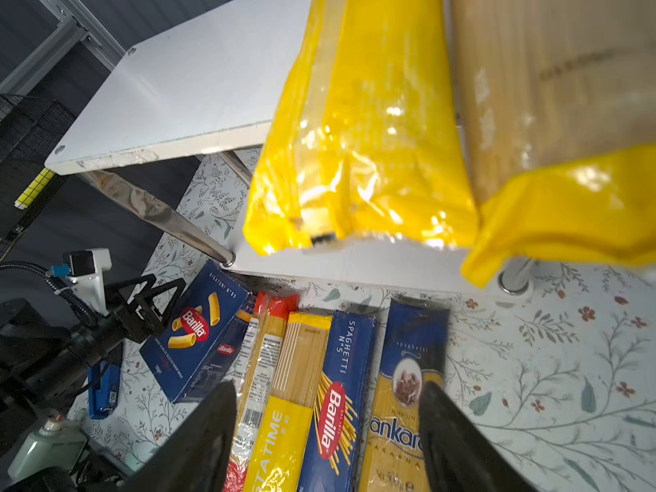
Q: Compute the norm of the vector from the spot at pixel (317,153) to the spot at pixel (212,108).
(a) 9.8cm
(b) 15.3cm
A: (b)
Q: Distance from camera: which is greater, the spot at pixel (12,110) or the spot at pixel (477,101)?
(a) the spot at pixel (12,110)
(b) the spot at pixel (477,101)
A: (a)
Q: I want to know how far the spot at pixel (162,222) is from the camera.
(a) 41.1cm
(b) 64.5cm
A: (a)
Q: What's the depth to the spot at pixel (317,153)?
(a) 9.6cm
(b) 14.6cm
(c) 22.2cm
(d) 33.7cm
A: (a)
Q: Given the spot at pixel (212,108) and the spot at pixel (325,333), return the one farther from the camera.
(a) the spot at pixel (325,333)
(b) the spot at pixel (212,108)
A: (a)
